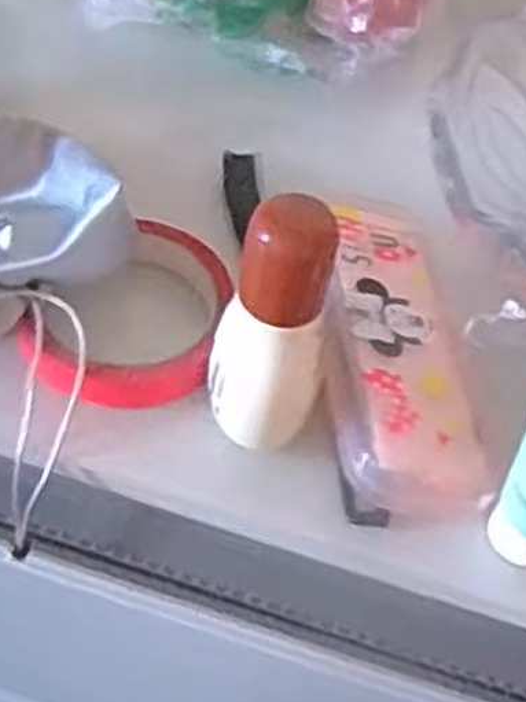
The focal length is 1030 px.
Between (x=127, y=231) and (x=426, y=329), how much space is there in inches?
5.52

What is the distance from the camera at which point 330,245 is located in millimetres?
358

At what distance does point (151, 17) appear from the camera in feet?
1.951

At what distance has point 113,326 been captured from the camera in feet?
1.667

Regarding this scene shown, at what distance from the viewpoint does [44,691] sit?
89.3cm

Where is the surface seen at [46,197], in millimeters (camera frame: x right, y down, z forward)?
(-99, -70, 459)

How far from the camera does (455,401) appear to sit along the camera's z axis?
1.416ft

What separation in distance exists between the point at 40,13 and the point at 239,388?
466mm

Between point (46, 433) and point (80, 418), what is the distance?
0.054 feet

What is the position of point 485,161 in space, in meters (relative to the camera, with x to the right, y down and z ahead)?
(0.108, -0.092, 0.493)

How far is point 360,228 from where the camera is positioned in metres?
0.481

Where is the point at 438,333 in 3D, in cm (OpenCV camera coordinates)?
(7.8, -0.9, 46.1)

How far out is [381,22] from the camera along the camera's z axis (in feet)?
1.895

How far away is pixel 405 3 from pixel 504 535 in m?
0.313

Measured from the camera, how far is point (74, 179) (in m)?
0.445

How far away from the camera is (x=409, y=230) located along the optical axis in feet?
1.637
